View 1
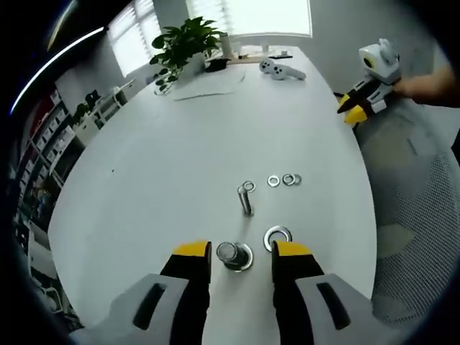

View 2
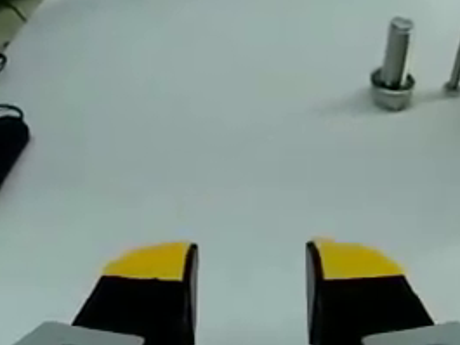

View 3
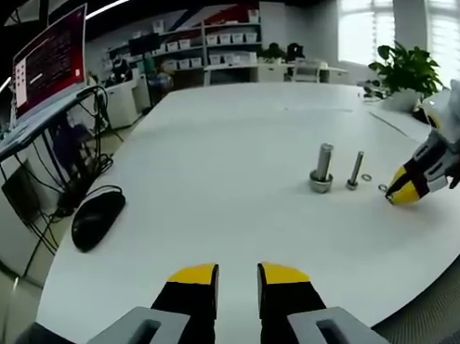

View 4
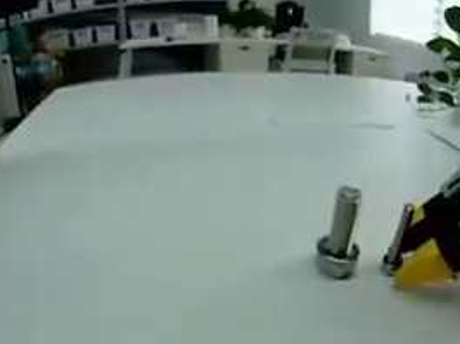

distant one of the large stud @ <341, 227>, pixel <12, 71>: pixel <12, 71>
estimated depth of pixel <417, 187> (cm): 43
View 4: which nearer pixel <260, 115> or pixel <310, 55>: pixel <260, 115>
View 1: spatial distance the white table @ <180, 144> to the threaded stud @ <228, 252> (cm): 27
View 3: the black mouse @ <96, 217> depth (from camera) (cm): 22
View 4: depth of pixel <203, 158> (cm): 48
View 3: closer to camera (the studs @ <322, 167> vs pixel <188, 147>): studs @ <322, 167>
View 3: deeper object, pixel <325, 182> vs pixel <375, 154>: pixel <375, 154>
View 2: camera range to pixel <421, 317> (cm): 7
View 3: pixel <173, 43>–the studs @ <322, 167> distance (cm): 556
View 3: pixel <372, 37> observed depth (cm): 216
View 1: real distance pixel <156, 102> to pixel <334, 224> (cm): 73
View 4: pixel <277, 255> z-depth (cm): 29
